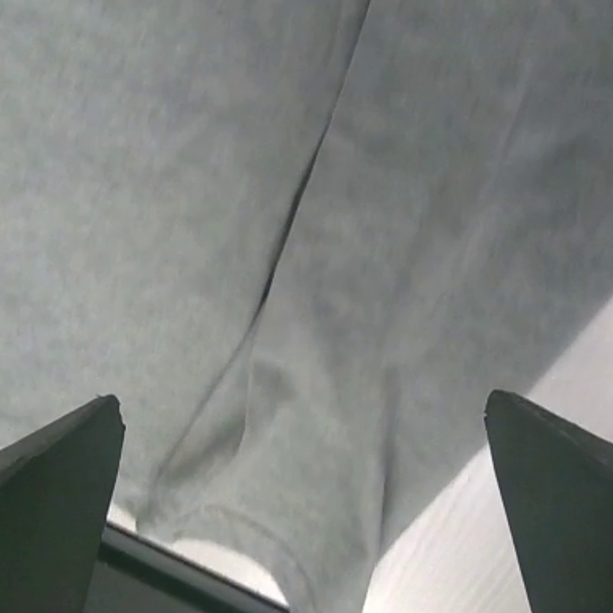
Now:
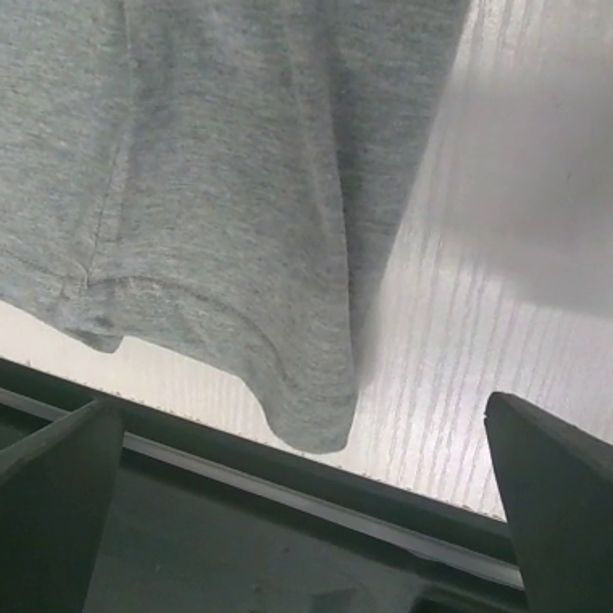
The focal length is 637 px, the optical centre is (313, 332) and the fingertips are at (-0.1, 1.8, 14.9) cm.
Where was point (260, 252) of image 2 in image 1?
[307, 514]
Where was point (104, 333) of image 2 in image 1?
[174, 540]
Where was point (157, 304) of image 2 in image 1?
[218, 523]
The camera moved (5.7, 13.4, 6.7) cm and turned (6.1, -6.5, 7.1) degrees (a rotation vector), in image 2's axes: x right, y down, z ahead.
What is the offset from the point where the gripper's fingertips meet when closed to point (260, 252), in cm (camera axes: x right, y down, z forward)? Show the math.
Same point in image 1: (307, 514)
Lens distortion: small
Without the rotation = (307, 514) rotated by (-6.1, 6.5, -7.1) degrees = (409, 586)
Parallax in y = 586 − 252 = 334 px
Pixels from centre = 586 − 332 = 254 px
Depth = (focal length × move down − pixels from centre × move ahead) ÷ parallax = (637 × 13.4 − 254 × 6.7) ÷ 334 = (8535.8 − 1701.8) ÷ 334 = 6834 ÷ 334 = 20.5 cm
Right of the camera = (x − centre x) × depth ÷ focal length = (260 − 313) × 20.5 ÷ 637 = -1.7 cm
Down from the camera = (y − centre y) × depth ÷ focal length = (252 − 332) × 20.5 ÷ 637 = -2.6 cm
From the fingertips = (right, down, depth) − fingertips = (-1.7, -2.6, 20.5) − (-0.1, 1.8, 14.9) = (-1.6, -4.4, 5.6) cm
Between the fingers? no
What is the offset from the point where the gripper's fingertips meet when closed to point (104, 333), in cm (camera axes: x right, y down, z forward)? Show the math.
Same point in image 1: (174, 540)
Lens distortion: small
Without the rotation = (174, 540) rotated by (-6.1, 6.5, -7.1) degrees = (275, 626)
Parallax in y = 626 − 333 = 293 px
Pixels from centre = 626 − 332 = 294 px
Depth = (focal length × move down − pixels from centre × move ahead) ÷ parallax = (637 × 13.4 − 294 × 6.7) ÷ 293 = (8535.8 − 1969.8) ÷ 293 = 6566 ÷ 293 = 22.4 cm
Right of the camera = (x − centre x) × depth ÷ focal length = (104 − 313) × 22.4 ÷ 637 = -7.3 cm
Down from the camera = (y − centre y) × depth ÷ focal length = (333 − 332) × 22.4 ÷ 637 = 0.0 cm
From the fingertips = (right, down, depth) − fingertips = (-7.3, 0.0, 22.4) − (-0.1, 1.8, 14.9) = (-7.2, -1.8, 7.5) cm
Between the fingers? no
